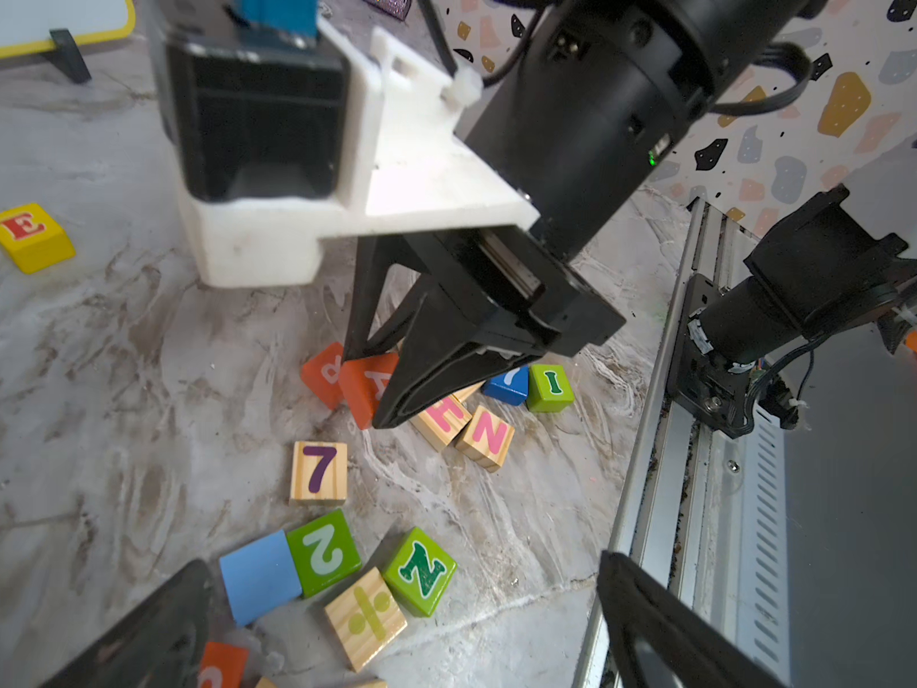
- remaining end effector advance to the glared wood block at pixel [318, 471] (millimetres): 99
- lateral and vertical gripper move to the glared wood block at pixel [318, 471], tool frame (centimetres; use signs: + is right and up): -5.0, -5.9
